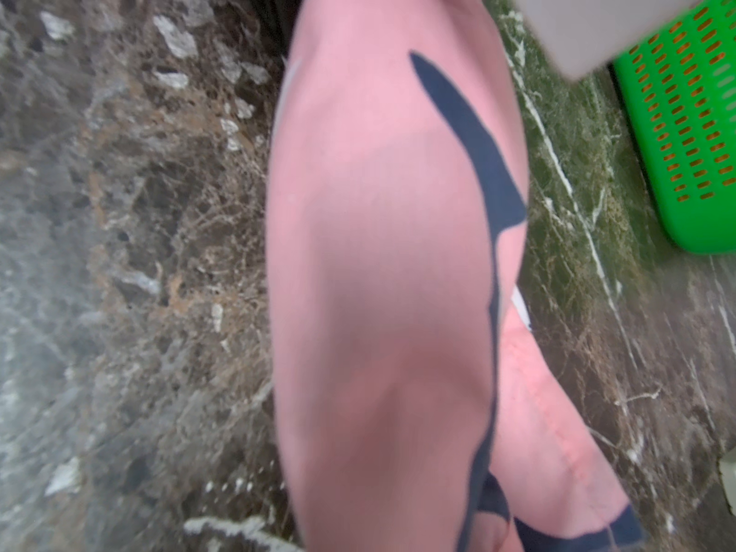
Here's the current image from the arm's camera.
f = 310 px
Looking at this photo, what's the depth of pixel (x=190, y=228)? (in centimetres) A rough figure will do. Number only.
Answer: 10
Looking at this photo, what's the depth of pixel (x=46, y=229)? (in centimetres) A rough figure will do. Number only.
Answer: 8
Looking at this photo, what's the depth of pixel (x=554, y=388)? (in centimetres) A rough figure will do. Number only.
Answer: 14
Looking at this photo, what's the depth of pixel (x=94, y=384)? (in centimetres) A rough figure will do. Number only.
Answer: 8
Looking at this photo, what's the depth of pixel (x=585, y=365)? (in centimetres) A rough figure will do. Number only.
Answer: 16
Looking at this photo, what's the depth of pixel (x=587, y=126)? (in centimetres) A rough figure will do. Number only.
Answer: 22
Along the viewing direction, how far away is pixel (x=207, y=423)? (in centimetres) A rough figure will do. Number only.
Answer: 9
